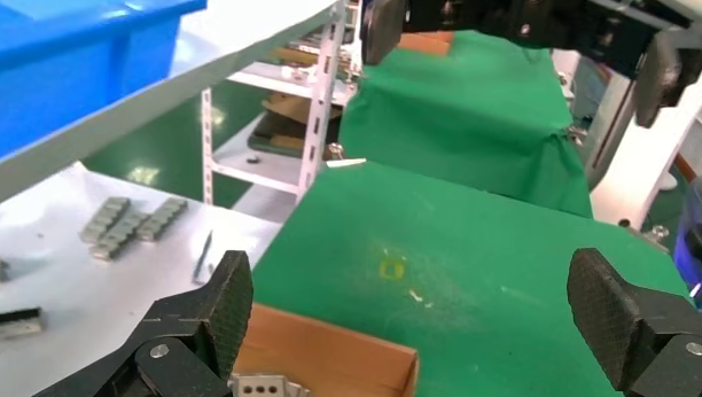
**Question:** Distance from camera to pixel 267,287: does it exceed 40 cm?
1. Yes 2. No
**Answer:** 1

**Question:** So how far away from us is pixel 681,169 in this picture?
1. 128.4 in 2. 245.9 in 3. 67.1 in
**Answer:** 1

